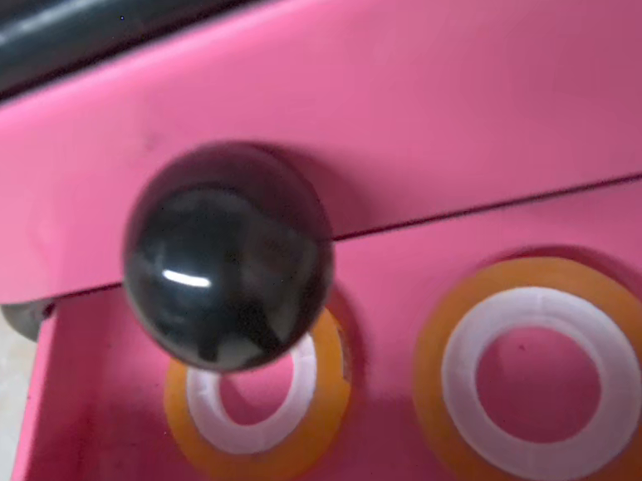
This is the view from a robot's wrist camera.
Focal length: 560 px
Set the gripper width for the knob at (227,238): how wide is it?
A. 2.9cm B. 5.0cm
A.
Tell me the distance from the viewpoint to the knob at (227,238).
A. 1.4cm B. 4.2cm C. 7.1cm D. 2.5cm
C.
